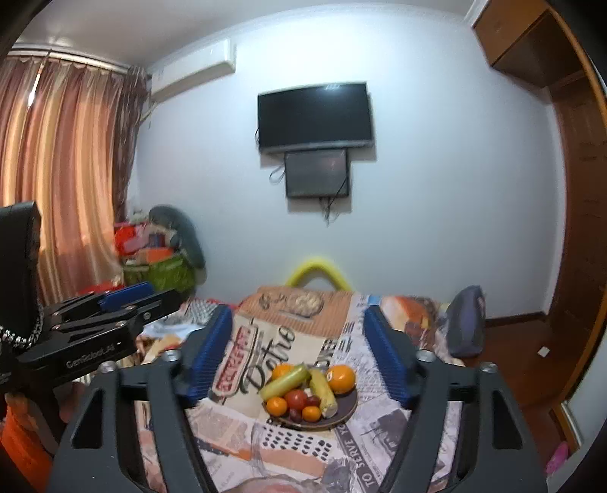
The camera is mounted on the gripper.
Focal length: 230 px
- What's the camera depth reading for the spot at (335, 294)? Use cm. Leave out the unit.
= 86
- Identify whichever of the spot at (201, 214) and the spot at (387, 92) lies farther from the camera.
= spot at (201, 214)
- From the camera's point of view, how much farther is the spot at (383, 201) than the spot at (312, 354)? Use cm. Leave out the unit.
= 79
- Please tell me the depth of the spot at (422, 187) as seen from the camera. Use cm. Leave out the unit.
= 128
- For this image, determine the depth of the spot at (169, 142). Use cm. Leave out the unit.
= 164
